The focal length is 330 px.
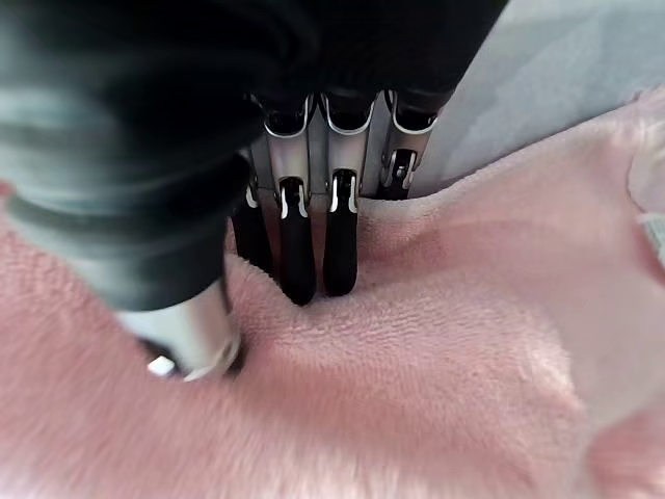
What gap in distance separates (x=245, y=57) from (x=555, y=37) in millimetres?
152

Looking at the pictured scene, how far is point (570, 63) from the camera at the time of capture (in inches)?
5.70

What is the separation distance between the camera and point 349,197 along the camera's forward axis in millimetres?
109

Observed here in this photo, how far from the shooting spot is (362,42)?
0.228 feet

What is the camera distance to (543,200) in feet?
0.47

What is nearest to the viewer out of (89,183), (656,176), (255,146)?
(89,183)

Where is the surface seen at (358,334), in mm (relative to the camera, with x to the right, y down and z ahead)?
(12, 20, 93)

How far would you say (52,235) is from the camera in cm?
6.1

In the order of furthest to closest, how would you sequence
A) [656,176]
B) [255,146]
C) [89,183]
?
[656,176] > [255,146] > [89,183]

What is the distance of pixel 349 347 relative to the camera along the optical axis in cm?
9.0

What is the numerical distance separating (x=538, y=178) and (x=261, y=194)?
0.385 ft

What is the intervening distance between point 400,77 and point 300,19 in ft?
0.12

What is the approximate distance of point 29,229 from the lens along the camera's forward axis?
61mm

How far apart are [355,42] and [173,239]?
0.06 metres

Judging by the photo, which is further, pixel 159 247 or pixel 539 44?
pixel 539 44

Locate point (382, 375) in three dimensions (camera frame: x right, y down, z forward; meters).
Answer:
(0.018, 0.029, 0.086)

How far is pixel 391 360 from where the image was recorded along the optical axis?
8.9 cm

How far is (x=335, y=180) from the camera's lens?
109 mm

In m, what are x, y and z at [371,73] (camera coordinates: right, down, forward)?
(0.014, -0.049, 0.083)

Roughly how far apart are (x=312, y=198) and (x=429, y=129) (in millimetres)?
45

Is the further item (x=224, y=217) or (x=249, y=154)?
(x=249, y=154)

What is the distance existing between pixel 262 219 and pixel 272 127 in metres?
0.03

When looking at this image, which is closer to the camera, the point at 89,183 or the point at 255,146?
the point at 89,183
